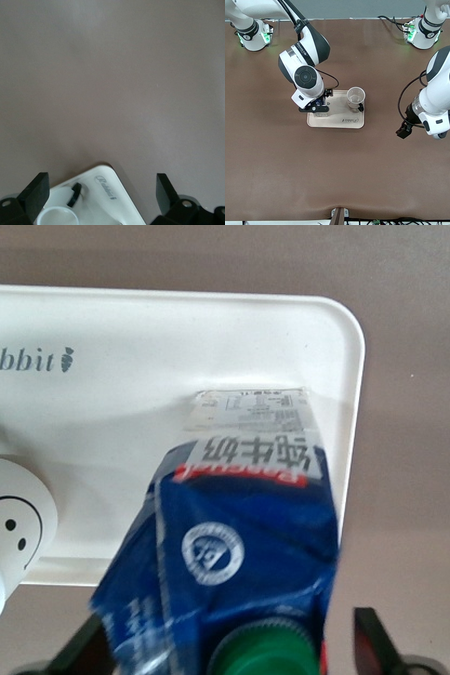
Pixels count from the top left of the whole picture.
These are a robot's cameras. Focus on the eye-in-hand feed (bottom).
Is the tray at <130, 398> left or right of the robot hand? Left
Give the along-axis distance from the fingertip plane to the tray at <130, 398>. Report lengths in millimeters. ~131 mm
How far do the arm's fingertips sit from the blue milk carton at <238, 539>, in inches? ~2.3 in
